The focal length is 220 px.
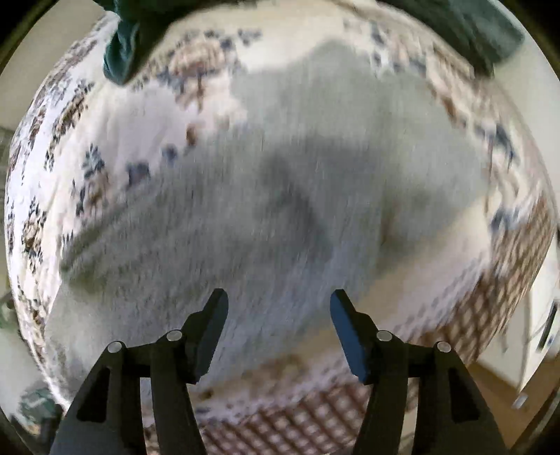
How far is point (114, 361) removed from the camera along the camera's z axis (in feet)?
0.166
